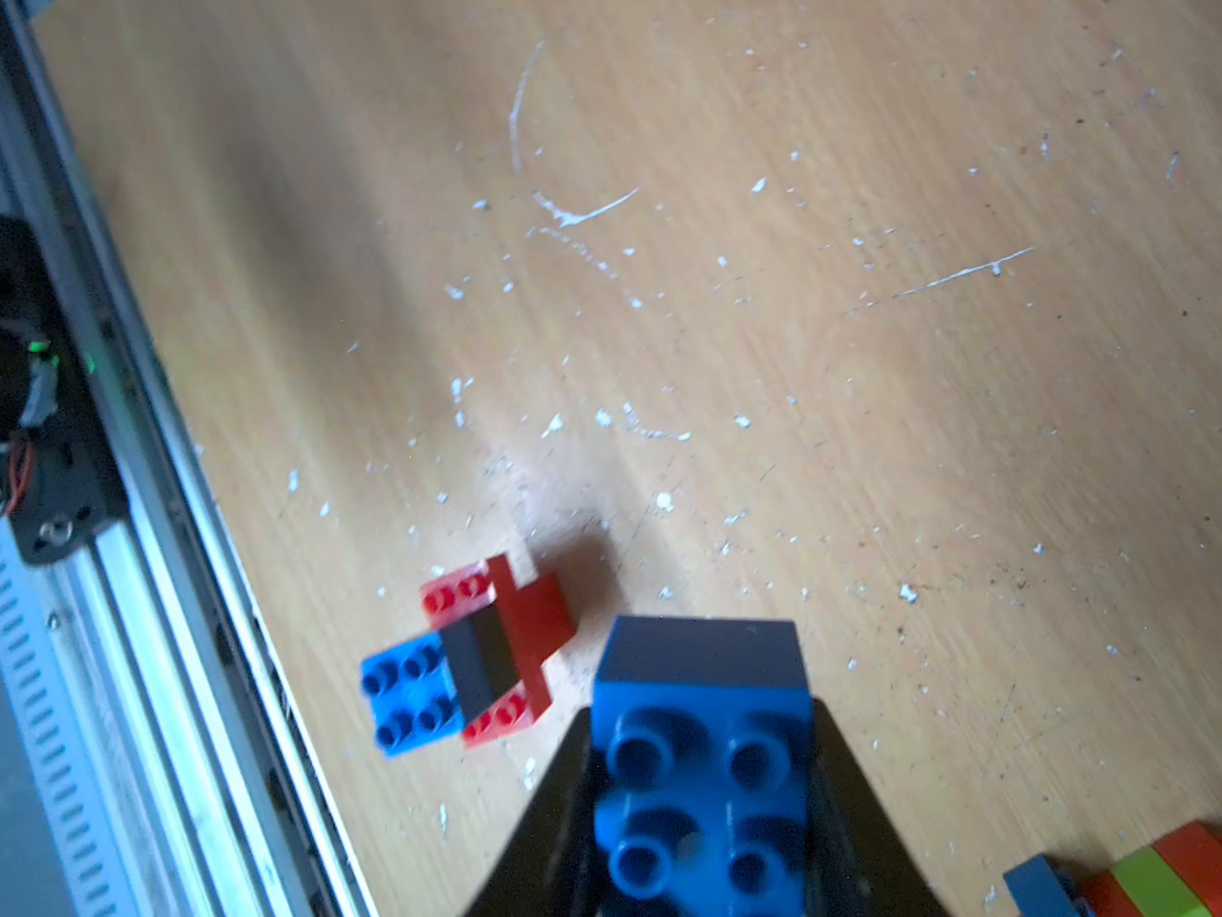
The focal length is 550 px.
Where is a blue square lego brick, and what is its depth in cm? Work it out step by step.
Location: (406, 679)
Endpoints: (370, 705), (452, 683)
Span in the image = sqrt((452 - 370)^2 + (705 - 683)^2) = 85 px
Real span ≈ 3.0 cm
Depth = focal length * real span / span in the image = 550 * 3.0 / 85 = 19.4 cm
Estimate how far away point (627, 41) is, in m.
0.282
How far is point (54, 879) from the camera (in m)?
0.320
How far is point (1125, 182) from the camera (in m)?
0.237
